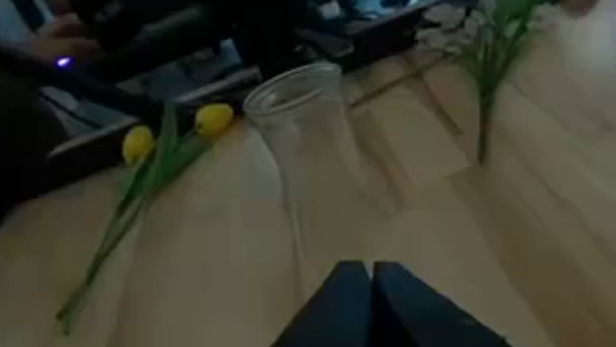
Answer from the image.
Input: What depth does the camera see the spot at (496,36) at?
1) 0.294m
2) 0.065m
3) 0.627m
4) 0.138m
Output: 3
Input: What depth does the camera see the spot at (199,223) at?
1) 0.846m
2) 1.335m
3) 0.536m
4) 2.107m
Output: 3
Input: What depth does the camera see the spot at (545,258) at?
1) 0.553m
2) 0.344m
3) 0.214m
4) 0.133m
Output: 2
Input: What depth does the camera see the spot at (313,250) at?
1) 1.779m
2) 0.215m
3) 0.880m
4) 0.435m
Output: 4
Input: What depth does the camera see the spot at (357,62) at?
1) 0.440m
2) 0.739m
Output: 2
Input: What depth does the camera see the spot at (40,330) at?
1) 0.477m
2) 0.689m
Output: 1
